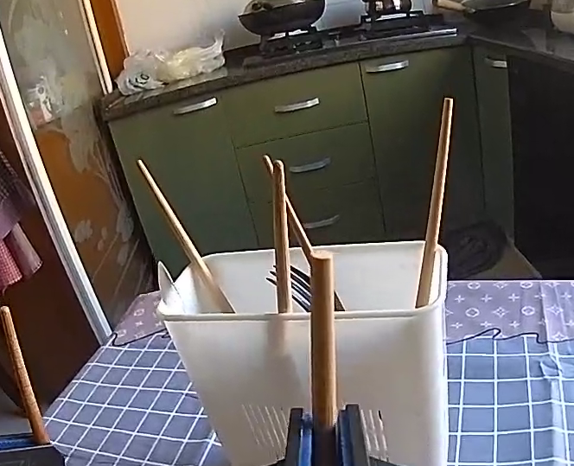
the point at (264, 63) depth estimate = 1.70 meters
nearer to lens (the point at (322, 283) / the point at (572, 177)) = the point at (322, 283)
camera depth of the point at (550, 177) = 1.33 meters
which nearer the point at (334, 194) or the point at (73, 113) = the point at (73, 113)
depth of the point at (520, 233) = 1.64 meters
